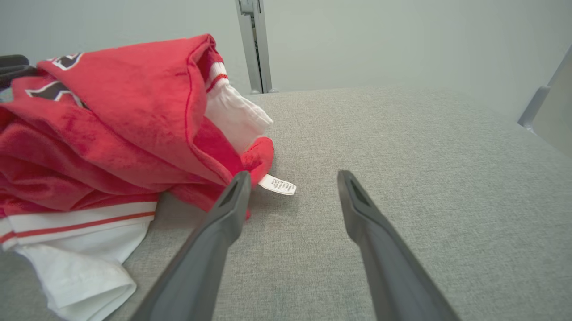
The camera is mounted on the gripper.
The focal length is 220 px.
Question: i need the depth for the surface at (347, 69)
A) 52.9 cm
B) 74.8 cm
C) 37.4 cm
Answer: B)

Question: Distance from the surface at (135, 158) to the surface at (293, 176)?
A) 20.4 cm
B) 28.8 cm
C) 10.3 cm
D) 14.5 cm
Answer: D)

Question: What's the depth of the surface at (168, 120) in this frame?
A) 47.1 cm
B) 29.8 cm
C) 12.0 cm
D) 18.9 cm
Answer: C)

